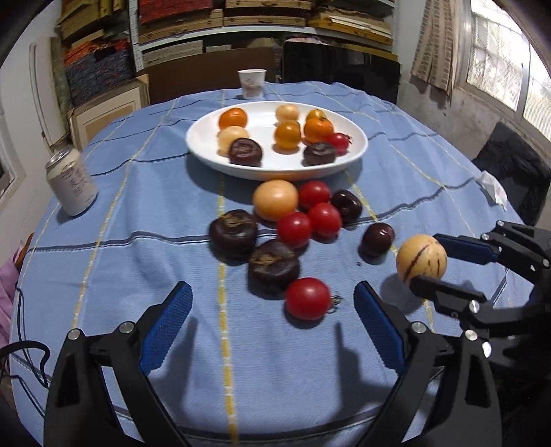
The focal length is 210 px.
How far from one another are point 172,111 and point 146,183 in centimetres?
34.1

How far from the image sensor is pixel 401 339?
0.06m

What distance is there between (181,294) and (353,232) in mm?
159

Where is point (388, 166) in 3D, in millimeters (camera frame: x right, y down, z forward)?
(169, -87, 266)

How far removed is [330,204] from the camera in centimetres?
19.2

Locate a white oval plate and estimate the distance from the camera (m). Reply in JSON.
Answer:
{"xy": [206, 136], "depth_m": 0.288}

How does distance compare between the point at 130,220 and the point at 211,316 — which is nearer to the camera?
the point at 211,316

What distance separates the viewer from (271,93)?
52.8 cm

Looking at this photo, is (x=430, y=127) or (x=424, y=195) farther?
(x=430, y=127)

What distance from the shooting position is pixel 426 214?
8.16 inches

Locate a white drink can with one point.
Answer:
[72,182]

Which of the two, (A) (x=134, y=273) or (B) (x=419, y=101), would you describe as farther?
(B) (x=419, y=101)

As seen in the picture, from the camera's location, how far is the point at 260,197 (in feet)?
0.63

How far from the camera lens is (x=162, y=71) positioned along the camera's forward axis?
90.8cm

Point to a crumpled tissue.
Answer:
(491, 187)

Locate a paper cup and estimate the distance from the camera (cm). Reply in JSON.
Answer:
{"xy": [251, 82], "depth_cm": 45.3}

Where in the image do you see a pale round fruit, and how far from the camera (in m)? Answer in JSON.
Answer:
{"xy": [275, 200], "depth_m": 0.186}

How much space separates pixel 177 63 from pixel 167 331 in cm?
144.4

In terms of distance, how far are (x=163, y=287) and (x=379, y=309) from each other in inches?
5.91

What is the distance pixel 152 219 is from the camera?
197 millimetres

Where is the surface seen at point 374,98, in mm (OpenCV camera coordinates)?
(330, -417, 538)

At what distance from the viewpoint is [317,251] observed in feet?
0.58
